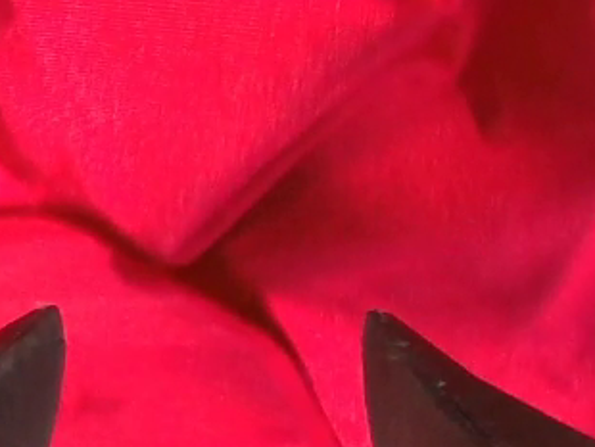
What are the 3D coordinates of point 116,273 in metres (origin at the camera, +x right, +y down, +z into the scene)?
(-0.048, 0.013, 0.194)

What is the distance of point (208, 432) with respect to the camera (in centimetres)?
23.3

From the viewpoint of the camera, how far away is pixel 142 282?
7.76 inches

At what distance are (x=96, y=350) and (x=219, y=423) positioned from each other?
4.7 cm

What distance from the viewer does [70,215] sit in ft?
0.60

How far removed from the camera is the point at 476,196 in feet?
0.63

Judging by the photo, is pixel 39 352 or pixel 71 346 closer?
pixel 39 352

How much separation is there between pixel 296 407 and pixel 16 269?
9.4 cm

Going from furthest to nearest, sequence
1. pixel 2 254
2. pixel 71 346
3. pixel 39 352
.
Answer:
pixel 71 346
pixel 2 254
pixel 39 352

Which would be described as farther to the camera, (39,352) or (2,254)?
(2,254)

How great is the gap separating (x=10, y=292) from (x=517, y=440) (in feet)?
0.49

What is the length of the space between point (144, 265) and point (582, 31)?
117 mm

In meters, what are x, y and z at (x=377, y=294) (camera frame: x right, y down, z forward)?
(0.021, 0.019, 0.207)

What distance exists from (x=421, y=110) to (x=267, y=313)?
70 mm

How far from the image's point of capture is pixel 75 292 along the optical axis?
0.20 meters

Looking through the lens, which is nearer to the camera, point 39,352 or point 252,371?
point 39,352

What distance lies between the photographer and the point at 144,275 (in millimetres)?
196

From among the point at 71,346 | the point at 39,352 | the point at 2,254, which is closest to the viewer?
the point at 39,352

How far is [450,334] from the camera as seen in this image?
0.714 ft

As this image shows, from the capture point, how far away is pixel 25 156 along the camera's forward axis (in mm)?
172

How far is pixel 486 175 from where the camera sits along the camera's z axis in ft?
0.62

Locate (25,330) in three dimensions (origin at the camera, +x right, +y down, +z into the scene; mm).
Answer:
(-47, 19, 127)

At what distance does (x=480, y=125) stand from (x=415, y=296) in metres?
0.05
